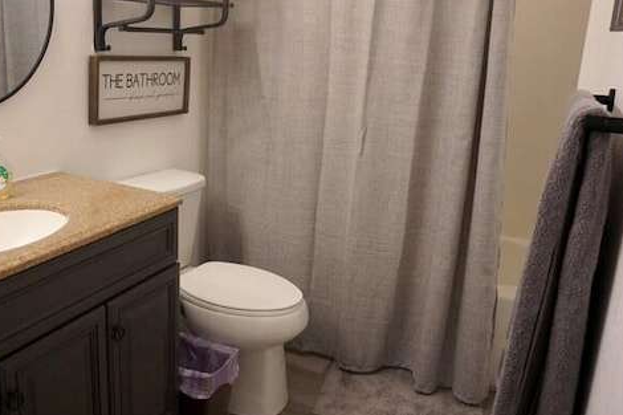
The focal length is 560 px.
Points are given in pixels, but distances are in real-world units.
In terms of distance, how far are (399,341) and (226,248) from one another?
0.91 m

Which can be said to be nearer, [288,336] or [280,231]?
[288,336]

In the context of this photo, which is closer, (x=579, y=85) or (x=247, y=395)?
(x=579, y=85)

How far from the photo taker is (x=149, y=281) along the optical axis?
162cm

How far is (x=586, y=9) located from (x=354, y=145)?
143 centimetres

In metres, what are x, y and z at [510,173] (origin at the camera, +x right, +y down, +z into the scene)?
(1.06, -0.19, 3.03)

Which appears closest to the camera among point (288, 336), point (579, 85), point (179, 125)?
point (579, 85)

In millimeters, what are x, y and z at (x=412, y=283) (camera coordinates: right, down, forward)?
(430, 321, 2421)

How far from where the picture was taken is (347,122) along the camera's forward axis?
2.31 m

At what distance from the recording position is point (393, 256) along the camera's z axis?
236 cm

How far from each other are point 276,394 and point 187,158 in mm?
1092

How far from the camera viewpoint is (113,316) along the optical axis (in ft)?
4.90

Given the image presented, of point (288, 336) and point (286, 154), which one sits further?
point (286, 154)

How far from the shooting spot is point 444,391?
2437 millimetres

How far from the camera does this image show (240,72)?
8.03 feet

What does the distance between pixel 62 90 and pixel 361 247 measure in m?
1.31

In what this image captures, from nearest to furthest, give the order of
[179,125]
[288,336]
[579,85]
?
[579,85] → [288,336] → [179,125]

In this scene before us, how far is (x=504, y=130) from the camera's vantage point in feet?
6.86

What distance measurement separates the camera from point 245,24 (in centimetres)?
238

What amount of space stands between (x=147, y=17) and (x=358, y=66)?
85 centimetres

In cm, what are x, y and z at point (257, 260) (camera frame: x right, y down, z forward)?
(-25, 25, 261)

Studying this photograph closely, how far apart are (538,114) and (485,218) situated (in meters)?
1.05

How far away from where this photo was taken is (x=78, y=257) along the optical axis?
1340 millimetres
